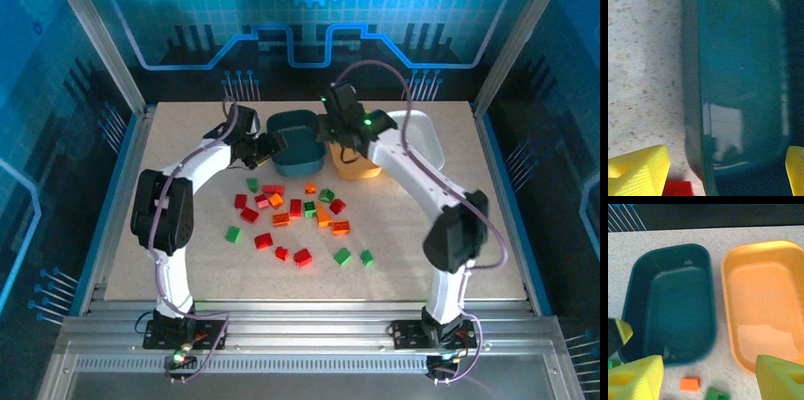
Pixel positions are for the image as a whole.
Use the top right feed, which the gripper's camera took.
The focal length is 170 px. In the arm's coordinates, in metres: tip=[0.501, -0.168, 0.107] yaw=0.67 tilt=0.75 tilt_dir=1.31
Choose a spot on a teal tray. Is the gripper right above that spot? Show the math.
Teal tray: at (738, 74)
Where the gripper would land: (671, 121)
Gap right in the picture ~ 0.078 m
Gap up in the picture ~ 0.049 m
Picture right, in the arm's axes = (cos(yaw), sin(yaw)) = (cos(0.67), sin(0.67)) = (0.784, 0.621)
Picture up, in the arm's axes = (-sin(yaw), cos(yaw)) = (-0.621, 0.784)
Move = gap right * picture right + gap up * picture up = 0.078 * (0.784, 0.621) + 0.049 * (-0.621, 0.784) = (0.031, 0.087) m
Target = tip + move = (0.501, -0.168) + (0.031, 0.087) = (0.532, -0.081) m
Length of the move = sqrt(0.031**2 + 0.087**2) = 0.092 m
Lined up (within 0.02 m)? 0.092 >= 0.02, so no
